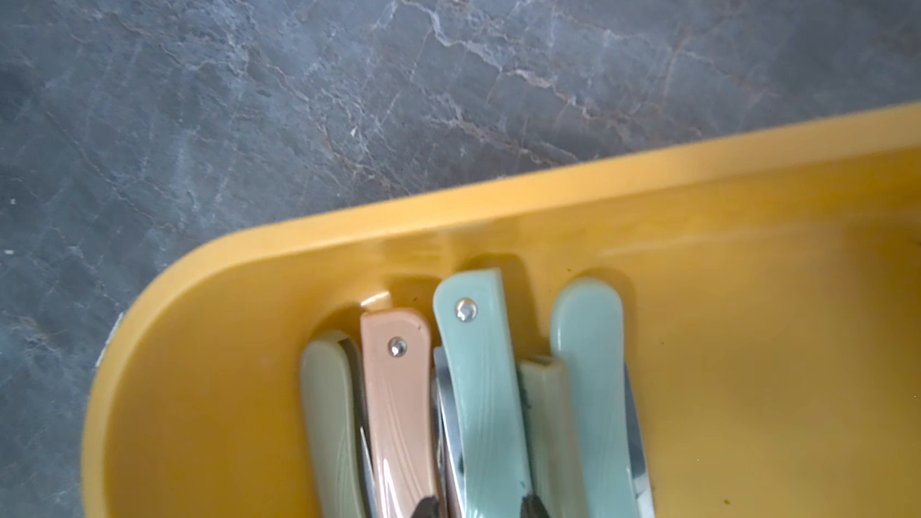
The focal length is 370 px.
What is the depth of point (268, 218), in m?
0.14
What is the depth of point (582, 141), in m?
0.13
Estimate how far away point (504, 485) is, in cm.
11.2
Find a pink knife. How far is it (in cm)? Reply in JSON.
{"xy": [398, 405], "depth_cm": 11.7}
